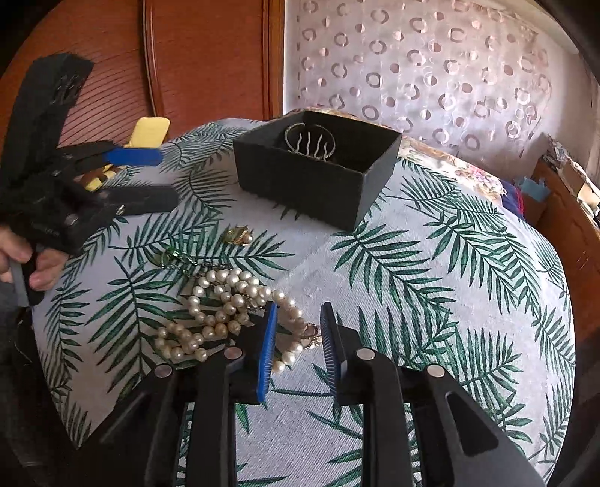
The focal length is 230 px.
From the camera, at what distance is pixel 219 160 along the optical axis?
11.05 inches

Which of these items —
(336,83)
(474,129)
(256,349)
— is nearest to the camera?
(256,349)

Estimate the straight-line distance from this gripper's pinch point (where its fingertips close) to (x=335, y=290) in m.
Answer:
0.034

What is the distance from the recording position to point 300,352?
123 millimetres

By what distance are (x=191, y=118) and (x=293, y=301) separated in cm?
104.8

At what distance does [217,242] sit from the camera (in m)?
0.181

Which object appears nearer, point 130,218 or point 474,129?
point 130,218

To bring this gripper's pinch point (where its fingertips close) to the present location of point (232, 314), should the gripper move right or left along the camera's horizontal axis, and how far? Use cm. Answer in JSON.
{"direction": "left", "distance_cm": 4.2}

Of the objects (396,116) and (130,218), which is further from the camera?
(396,116)

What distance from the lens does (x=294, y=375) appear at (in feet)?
0.378

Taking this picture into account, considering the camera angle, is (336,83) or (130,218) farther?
(336,83)

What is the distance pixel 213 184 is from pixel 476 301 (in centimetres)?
28.3

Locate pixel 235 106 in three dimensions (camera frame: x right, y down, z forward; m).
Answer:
(-0.334, -0.774, 1.011)

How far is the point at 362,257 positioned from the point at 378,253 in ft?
0.051

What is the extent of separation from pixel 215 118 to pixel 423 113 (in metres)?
1.622

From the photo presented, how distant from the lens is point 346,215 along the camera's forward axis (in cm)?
17.5

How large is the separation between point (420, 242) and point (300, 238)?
4.09 inches

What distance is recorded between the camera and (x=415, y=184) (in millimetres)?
245

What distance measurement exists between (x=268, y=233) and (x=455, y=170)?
1.170 metres

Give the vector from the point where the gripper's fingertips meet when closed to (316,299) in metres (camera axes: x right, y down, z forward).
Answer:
(0.010, -0.006, 0.019)

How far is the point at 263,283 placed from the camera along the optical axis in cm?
15.6

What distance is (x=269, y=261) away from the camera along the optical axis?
169 millimetres

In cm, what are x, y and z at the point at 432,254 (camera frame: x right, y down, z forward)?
(11.4, 0.1, 17.3)

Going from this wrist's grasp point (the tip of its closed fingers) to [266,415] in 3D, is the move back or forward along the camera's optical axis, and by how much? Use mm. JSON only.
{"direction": "back", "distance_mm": 30}

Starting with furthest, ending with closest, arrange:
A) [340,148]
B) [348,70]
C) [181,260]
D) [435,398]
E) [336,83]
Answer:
[336,83], [348,70], [340,148], [181,260], [435,398]

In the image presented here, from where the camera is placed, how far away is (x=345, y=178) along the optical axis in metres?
0.153

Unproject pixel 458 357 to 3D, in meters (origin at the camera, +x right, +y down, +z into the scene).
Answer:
(0.106, 0.069, 0.115)
